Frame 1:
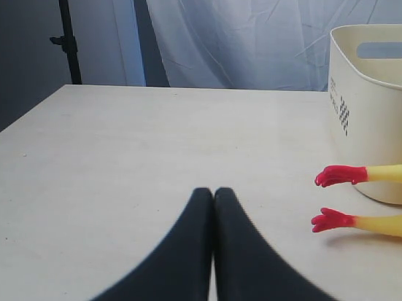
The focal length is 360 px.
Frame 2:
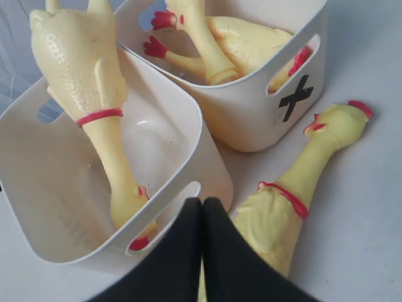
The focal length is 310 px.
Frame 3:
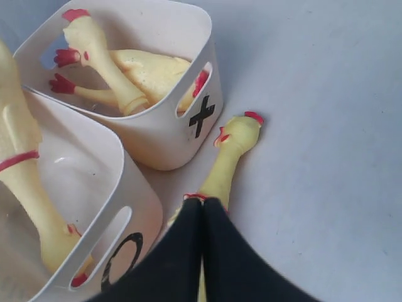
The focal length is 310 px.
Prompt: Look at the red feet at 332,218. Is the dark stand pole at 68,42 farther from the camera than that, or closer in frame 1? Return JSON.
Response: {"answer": "farther"}

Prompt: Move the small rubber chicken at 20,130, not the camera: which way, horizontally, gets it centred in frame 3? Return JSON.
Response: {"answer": "right"}

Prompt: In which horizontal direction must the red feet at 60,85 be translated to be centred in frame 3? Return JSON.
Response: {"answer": "right"}

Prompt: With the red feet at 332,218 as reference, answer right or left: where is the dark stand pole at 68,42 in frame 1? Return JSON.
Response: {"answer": "left"}

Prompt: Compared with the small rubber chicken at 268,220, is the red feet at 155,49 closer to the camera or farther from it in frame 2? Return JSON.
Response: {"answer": "farther"}

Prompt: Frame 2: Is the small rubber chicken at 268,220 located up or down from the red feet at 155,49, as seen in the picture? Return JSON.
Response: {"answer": "down"}

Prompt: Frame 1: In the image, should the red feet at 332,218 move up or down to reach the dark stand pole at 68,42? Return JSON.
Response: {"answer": "up"}

